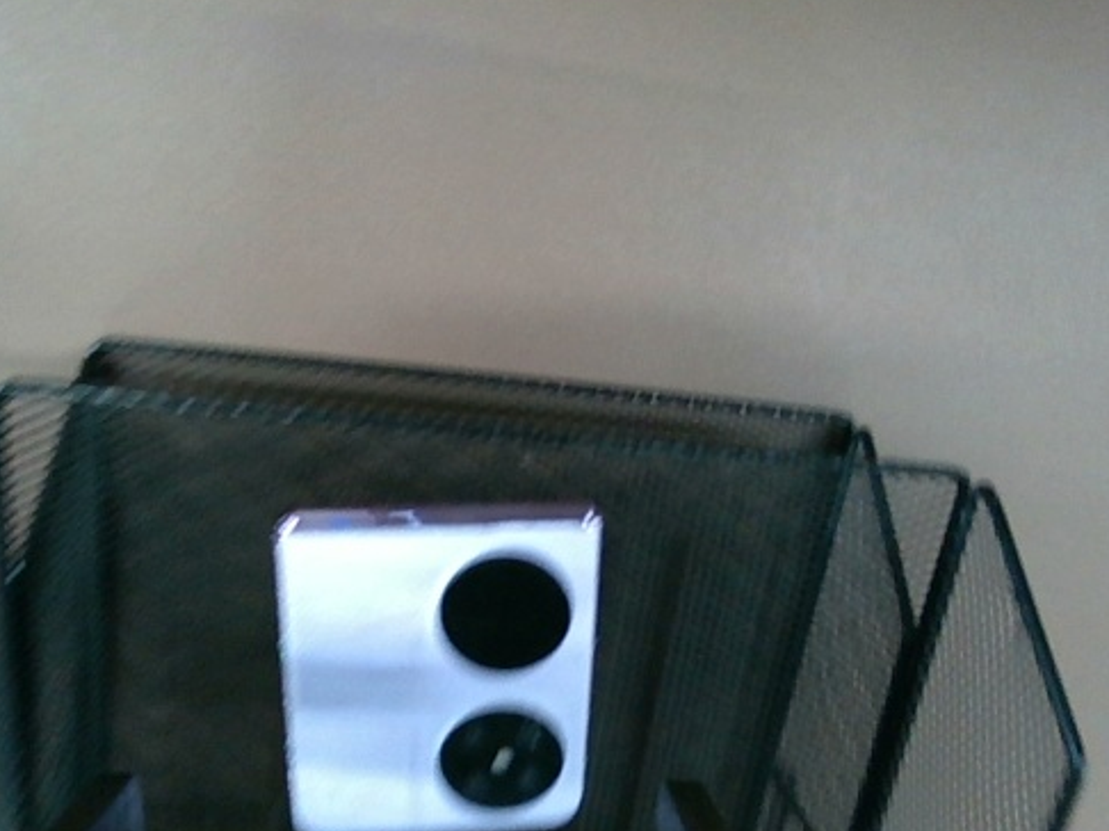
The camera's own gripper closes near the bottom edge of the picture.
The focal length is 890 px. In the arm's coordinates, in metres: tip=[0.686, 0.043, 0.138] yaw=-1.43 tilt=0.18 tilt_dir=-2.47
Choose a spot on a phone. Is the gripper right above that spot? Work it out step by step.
Phone: at (441, 670)
Where the gripper would land: (400, 683)
Offset right in the picture ≈ 0.009 m
Offset up in the picture ≈ 0.003 m
Picture right, in the arm's axes = (cos(yaw), sin(yaw)) = (cos(-1.43), sin(-1.43)) = (0.140, -0.990)
Picture up, in the arm's axes = (-sin(yaw), cos(yaw)) = (0.990, 0.140)
Move = offset right × picture right + offset up × picture up = 0.009 × (0.140, -0.990) + 0.003 × (0.990, 0.140) = (0.004, -0.008) m
Goal = tip + move = (0.686, 0.043) + (0.004, -0.008) = (0.690, 0.035) m
Length of the move = √(0.004² + (-0.008)²) = 0.009 m
Lined up (within 0.02 m)? 0.009 < 0.02, so yes
